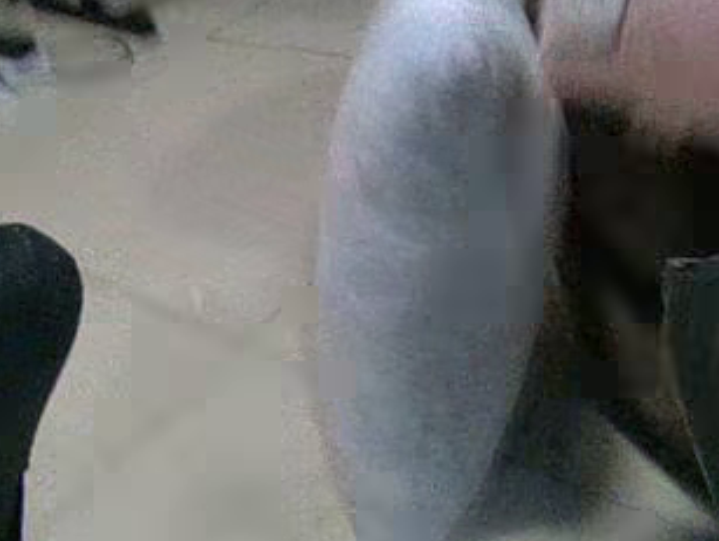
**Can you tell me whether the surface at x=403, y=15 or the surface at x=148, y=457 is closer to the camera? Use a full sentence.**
Comparing the surface at x=403, y=15 with the surface at x=148, y=457, the nearer to the camera is the surface at x=403, y=15.

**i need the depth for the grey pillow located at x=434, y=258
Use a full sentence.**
Measured from the camera, the grey pillow located at x=434, y=258 is 55.1 cm away.

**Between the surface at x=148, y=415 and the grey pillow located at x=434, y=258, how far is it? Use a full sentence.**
The surface at x=148, y=415 lies at a distance from the grey pillow located at x=434, y=258 of about 40.0 cm.

